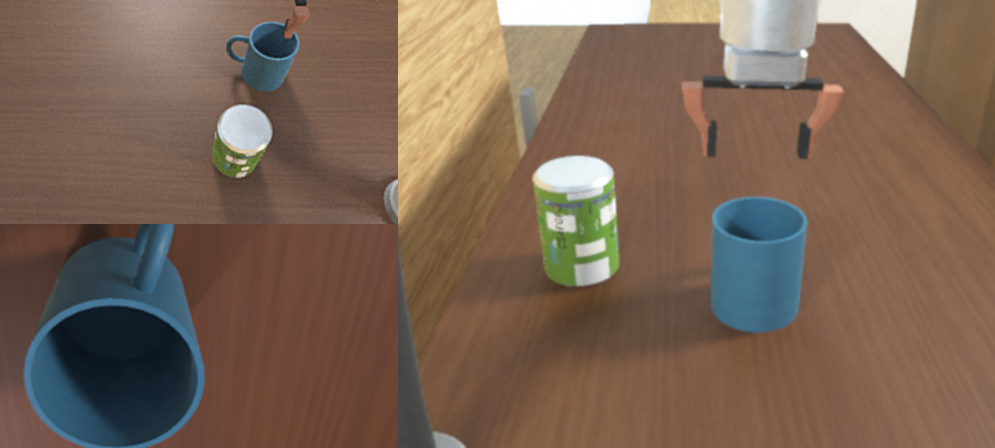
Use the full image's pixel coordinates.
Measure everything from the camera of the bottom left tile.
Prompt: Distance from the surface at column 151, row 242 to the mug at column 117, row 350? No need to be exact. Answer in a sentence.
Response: The mug at column 117, row 350 and the surface at column 151, row 242 are 0.12 m apart.

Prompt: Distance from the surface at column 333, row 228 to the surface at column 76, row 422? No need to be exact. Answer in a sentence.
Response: The surface at column 76, row 422 and the surface at column 333, row 228 are 0.18 m apart.

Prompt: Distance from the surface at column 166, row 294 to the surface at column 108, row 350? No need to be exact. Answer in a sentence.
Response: The surface at column 108, row 350 and the surface at column 166, row 294 are 0.10 m apart.

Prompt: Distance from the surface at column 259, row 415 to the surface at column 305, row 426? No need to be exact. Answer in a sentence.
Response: The surface at column 305, row 426 and the surface at column 259, row 415 are 0.04 m apart.

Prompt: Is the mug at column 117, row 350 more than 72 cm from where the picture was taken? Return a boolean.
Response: false

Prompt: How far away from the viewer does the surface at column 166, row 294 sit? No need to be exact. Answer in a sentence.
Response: In this image, the depth of the surface at column 166, row 294 is roughly 0.22 m.

